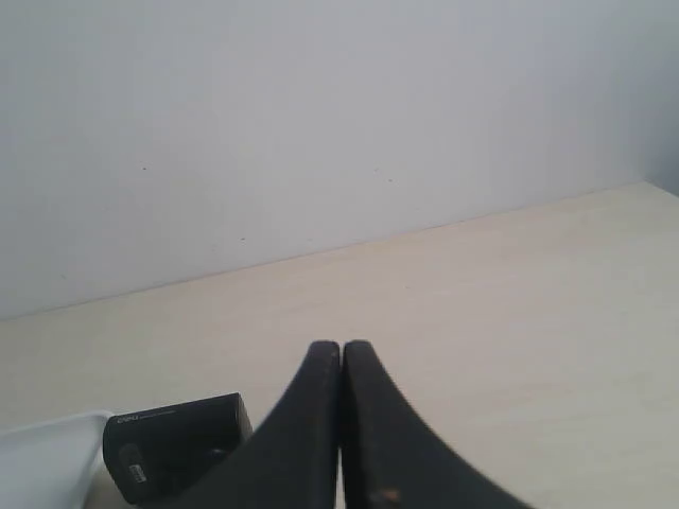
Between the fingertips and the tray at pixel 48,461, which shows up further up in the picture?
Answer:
In the picture, the fingertips appear further up.
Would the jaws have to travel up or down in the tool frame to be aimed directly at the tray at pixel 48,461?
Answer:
You'd move down.
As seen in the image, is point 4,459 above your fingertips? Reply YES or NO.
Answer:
NO.
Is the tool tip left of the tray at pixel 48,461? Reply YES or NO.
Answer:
NO.
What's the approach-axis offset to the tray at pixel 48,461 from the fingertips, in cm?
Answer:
25.1 centimetres ahead.
